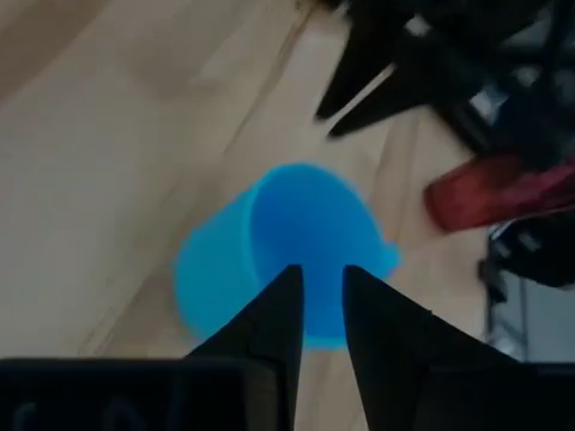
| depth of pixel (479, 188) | 37.9 cm |
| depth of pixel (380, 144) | 40.7 cm |
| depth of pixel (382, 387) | 7.2 cm |
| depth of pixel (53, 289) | 18.8 cm |
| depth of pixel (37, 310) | 18.1 cm |
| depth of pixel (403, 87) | 20.6 cm |
